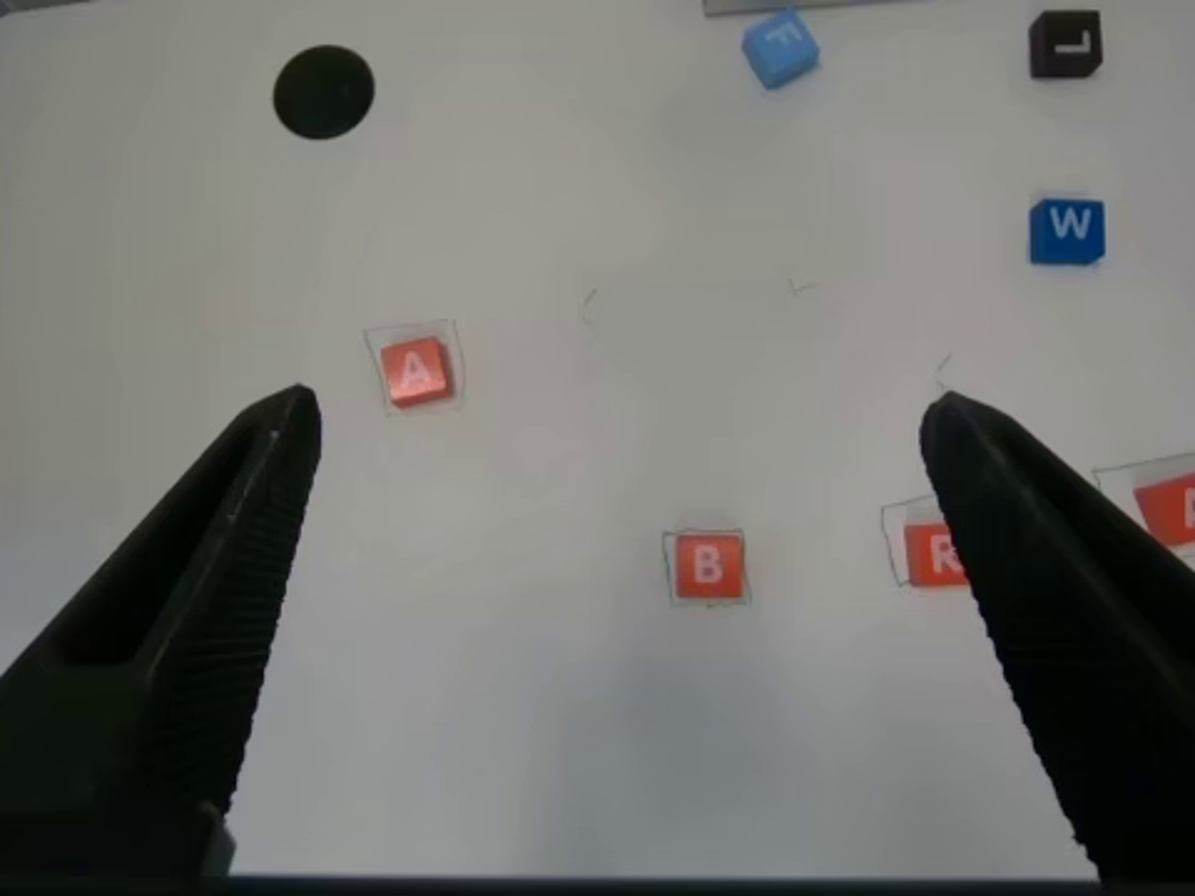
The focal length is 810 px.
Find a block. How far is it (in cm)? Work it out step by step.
Location: (1069, 41)
Edges: (1031, 44), (1101, 44)
Apparent span = 1101 - 1031 = 70 px
Actual span: about 3.4 cm
Depth = focal length * actual span / apparent span = 810 * 3.4 / 70 = 39.3 cm
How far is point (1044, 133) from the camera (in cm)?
42.6
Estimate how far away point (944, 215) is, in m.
0.422
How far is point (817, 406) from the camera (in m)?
0.410
